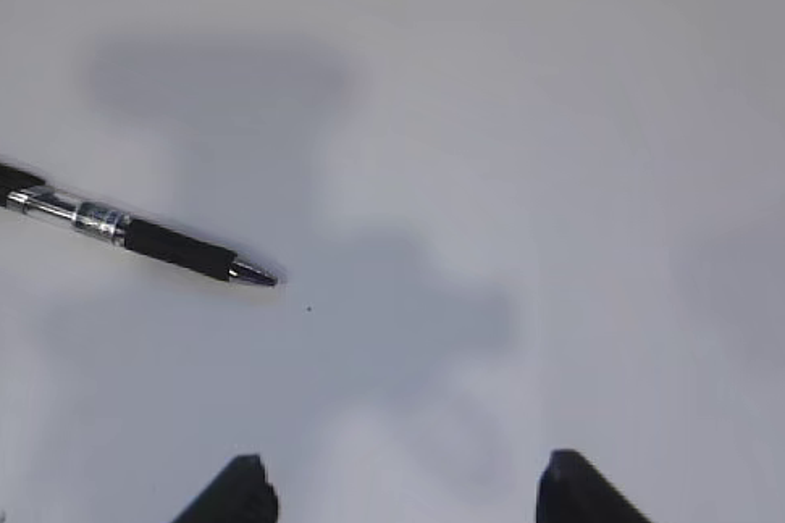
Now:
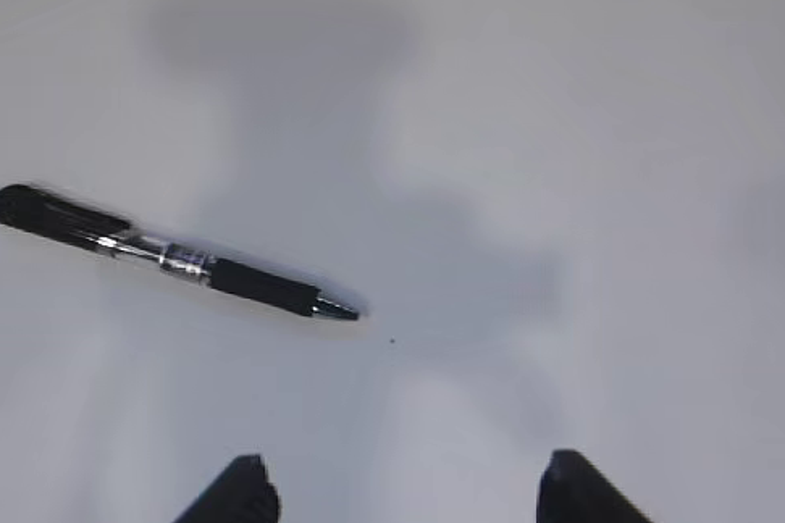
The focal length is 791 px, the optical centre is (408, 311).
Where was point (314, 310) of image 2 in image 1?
[231, 275]
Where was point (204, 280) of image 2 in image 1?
[118, 239]
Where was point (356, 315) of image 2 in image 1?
[274, 281]
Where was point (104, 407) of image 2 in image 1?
[5, 367]
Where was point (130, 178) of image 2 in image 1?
[46, 135]
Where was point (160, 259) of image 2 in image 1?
[73, 216]
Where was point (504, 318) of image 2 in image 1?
[421, 290]
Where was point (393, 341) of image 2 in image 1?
[310, 308]
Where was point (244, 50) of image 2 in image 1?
[171, 16]
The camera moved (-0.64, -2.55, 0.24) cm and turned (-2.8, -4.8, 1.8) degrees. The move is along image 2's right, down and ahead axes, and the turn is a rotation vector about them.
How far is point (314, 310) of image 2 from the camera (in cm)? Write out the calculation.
Match in image 1: (231, 275)
Lens distortion: small
Without the rotation = (231, 275) rotated by (2.8, 4.8, -1.8) degrees = (297, 241)
Disparity in y = 241 - 310 = -69 px
Pixels from centre = 241 - 311 = -70 px
Depth = (focal length * move down - pixels from centre * move ahead) / disparity = (791 * (-2.55) - (-70) * 0.24) / (-69) = (-2017.05 - (-16.8)) / (-69) = -2000.25 / (-69) = 29.0 cm
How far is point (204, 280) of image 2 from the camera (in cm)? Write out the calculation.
Match in image 1: (118, 239)
Lens distortion: small
Without the rotation = (118, 239) rotated by (2.8, 4.8, -1.8) degrees = (187, 210)
Disparity in y = 210 - 280 = -70 px
Pixels from centre = 210 - 311 = -101 px
Depth = (focal length * move down - pixels from centre * move ahead) / disparity = (791 * (-2.55) - (-101) * 0.24) / (-70) = (-2017.05 - (-24.24)) / (-70) = -1992.81 / (-70) = 28.5 cm
